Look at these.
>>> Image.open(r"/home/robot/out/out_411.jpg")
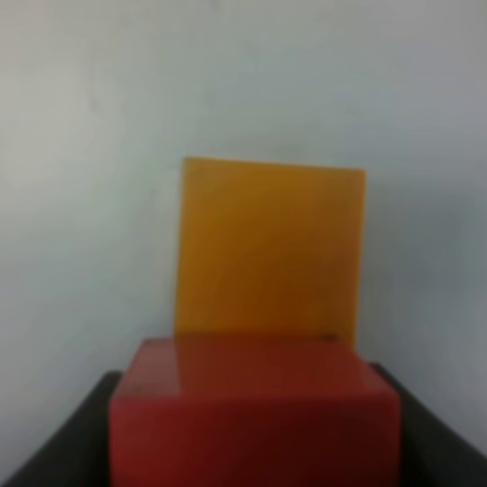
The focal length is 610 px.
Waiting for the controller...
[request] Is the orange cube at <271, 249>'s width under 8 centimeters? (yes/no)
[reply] Yes
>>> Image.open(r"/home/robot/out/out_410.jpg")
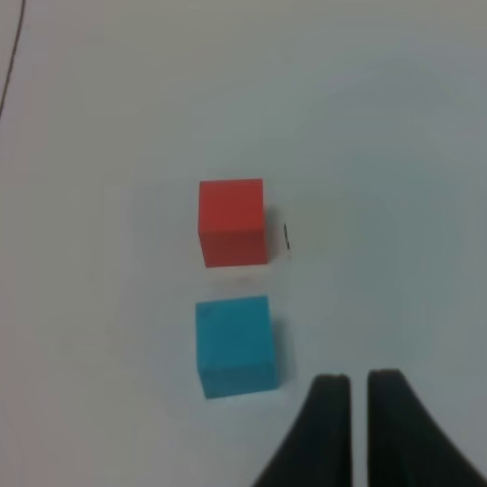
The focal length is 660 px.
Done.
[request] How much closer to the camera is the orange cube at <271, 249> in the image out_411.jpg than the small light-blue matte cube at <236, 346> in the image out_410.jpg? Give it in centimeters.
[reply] 21.0 centimeters
